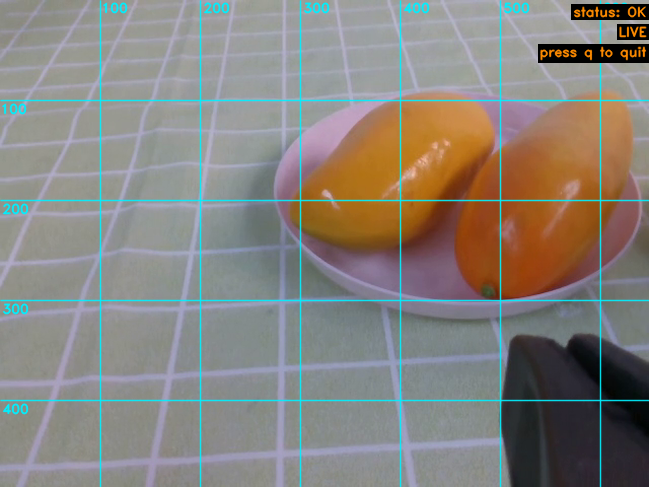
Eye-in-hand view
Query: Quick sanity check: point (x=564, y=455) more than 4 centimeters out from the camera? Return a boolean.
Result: true
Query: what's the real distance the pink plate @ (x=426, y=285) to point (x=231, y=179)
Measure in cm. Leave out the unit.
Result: 13.9
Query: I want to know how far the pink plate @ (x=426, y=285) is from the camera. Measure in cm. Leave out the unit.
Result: 28.5
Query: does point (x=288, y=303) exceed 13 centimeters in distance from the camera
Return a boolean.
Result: true
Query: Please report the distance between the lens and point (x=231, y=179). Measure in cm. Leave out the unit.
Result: 36.0
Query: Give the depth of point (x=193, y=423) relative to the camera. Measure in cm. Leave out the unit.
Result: 24.0
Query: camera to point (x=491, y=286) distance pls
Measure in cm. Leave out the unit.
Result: 25.2
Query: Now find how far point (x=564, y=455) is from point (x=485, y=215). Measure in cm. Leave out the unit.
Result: 18.9
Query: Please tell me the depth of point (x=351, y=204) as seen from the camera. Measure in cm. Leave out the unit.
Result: 27.1
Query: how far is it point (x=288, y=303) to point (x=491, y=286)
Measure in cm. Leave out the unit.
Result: 9.2
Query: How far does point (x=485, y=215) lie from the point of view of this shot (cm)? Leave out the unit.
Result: 25.4
